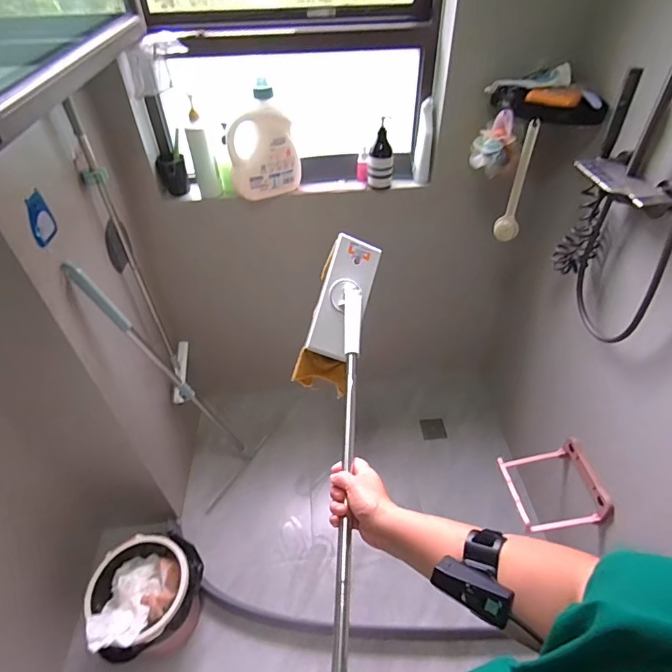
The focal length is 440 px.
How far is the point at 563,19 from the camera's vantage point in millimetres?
1151

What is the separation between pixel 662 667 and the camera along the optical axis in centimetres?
18.7

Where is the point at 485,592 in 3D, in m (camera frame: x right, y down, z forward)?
(0.136, 0.234, 0.400)

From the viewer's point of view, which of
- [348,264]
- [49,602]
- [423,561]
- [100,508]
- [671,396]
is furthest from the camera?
[100,508]

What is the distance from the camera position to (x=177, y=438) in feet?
5.154

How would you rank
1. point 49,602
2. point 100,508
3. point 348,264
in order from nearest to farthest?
1. point 348,264
2. point 49,602
3. point 100,508

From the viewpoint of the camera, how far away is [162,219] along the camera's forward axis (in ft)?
4.694

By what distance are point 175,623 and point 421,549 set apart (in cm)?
97.6

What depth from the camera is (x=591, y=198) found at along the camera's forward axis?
1092 mm

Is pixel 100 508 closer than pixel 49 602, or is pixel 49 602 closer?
pixel 49 602

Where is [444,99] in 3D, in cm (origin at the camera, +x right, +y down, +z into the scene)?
(30.5, -66.5, 123.4)

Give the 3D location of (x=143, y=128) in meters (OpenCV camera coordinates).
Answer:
(-0.537, -0.580, 1.225)

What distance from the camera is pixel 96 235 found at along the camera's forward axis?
111.5cm

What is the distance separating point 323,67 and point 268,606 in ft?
5.242

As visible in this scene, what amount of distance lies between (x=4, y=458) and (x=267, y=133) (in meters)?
1.108

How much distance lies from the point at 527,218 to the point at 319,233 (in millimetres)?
714

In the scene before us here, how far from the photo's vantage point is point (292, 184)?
1.342 m

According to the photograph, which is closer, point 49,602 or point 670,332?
point 670,332

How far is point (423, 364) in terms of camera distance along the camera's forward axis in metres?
1.762

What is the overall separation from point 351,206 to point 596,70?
0.752m

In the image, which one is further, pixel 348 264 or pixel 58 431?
pixel 58 431

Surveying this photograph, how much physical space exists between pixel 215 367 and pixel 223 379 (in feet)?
0.205

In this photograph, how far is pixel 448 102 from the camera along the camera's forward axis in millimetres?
1228
